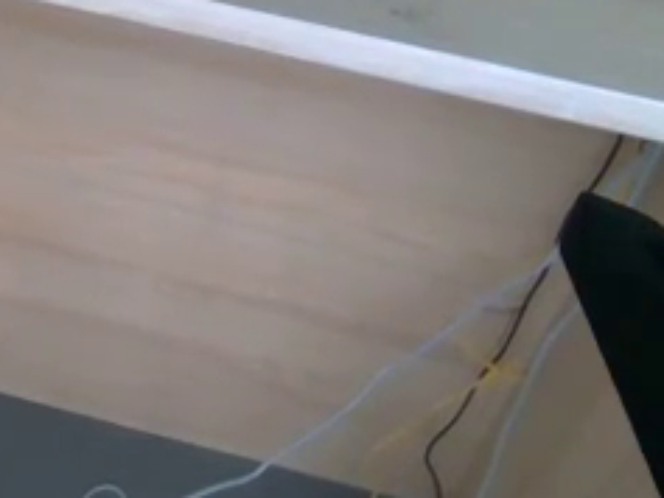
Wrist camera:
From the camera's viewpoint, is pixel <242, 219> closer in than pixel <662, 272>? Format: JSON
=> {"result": false}
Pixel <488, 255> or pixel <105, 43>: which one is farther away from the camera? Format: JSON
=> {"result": "pixel <488, 255>"}
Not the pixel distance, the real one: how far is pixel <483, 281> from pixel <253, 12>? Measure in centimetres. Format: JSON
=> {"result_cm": 77}
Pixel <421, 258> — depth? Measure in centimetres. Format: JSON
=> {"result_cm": 110}
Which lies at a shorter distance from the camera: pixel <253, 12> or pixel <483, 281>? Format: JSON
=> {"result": "pixel <253, 12>"}
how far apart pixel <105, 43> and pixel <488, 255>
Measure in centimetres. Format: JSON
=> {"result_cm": 49}
